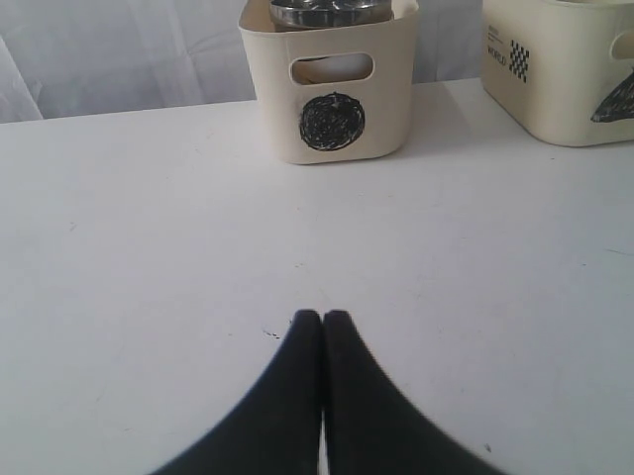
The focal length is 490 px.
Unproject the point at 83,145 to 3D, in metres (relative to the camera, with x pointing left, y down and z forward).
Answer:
(0.299, -0.090, 0.633)

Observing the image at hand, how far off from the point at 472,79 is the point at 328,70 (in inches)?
12.71

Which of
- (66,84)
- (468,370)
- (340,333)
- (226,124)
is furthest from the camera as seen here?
(66,84)

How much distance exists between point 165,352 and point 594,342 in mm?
274

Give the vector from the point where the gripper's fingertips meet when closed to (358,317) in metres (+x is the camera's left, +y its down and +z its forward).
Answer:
(-0.028, 0.039, 0.219)

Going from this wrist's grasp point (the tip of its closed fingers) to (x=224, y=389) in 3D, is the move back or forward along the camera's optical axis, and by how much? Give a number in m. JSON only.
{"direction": "forward", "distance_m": 0.180}

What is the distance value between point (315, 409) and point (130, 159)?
0.561 m

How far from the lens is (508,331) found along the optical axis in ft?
1.044

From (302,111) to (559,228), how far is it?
0.254 metres

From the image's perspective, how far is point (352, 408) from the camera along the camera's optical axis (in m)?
0.076

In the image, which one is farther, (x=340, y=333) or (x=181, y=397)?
(x=181, y=397)

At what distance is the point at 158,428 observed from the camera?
281mm

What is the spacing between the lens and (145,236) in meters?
0.448

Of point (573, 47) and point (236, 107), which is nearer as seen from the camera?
point (573, 47)

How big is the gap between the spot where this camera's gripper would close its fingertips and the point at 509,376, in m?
0.214

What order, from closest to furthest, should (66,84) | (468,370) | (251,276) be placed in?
(468,370) → (251,276) → (66,84)

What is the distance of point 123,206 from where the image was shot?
1.634 ft

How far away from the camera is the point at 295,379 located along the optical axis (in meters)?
0.084

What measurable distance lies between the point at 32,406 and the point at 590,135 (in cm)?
52.2

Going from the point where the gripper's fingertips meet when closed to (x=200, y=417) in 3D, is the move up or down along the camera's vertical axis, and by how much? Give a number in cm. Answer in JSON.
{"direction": "down", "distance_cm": 8.5}

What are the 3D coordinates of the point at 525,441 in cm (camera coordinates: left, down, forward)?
(-10.9, 11.8, 25.6)

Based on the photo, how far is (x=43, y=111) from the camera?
0.795m

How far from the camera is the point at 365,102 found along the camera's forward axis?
477 mm

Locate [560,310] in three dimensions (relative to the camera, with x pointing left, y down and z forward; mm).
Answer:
(-164, 63, 329)

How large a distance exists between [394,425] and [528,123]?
525 millimetres

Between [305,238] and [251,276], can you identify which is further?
[305,238]

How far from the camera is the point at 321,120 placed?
1.604ft
